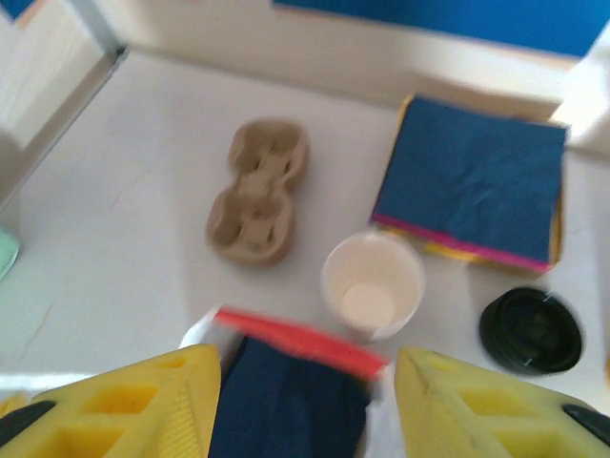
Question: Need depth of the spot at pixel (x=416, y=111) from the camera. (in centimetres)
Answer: 50.7 centimetres

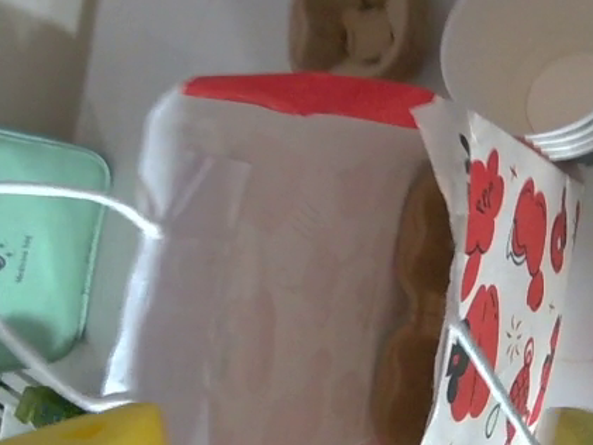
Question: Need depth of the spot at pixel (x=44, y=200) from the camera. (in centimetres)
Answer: 61.7 centimetres

